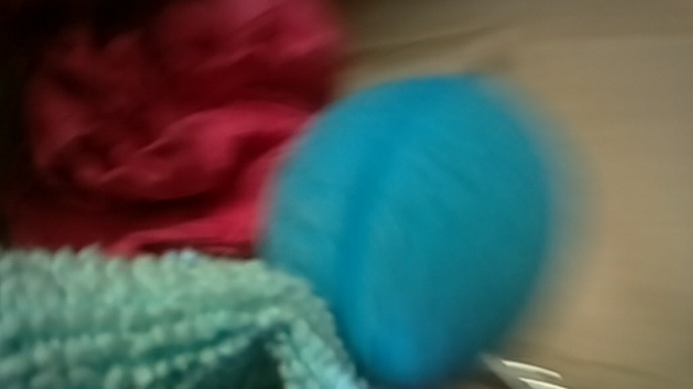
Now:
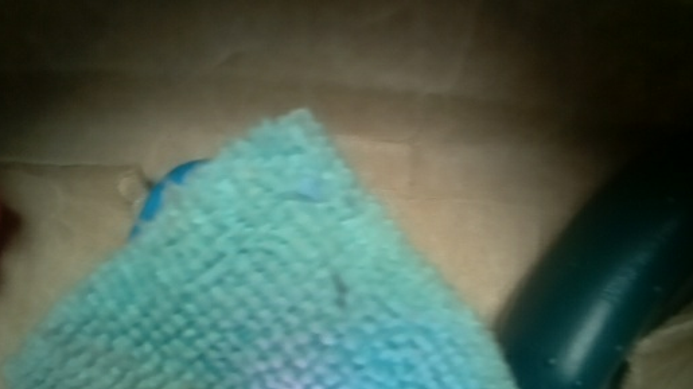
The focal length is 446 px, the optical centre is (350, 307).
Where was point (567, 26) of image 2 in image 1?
out of view
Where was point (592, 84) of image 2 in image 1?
out of view
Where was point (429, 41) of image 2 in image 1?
out of view
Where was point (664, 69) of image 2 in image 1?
out of view
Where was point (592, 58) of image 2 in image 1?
out of view
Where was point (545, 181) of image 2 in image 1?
out of view
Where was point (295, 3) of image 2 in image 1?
out of view
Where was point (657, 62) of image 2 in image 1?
out of view
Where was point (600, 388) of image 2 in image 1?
on the gripper
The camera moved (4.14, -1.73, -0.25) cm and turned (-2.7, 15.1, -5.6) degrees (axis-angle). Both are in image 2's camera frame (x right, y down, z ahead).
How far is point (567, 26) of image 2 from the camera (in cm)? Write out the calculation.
Match in image 1: out of view, so can't triangulate
Estimated depth ≈ 8.3 cm
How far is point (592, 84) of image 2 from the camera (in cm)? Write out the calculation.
Match in image 1: out of view, so can't triangulate
Estimated depth ≈ 8.9 cm
